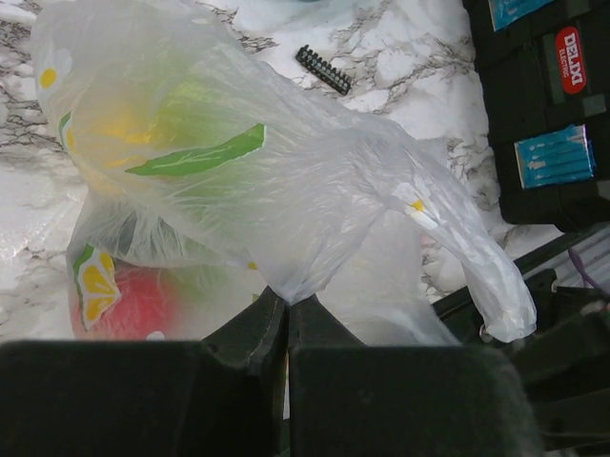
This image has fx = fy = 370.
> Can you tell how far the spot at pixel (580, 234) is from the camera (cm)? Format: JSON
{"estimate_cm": 68}
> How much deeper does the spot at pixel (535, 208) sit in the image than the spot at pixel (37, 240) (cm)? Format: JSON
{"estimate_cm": 19}
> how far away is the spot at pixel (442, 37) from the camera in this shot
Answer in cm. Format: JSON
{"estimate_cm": 55}
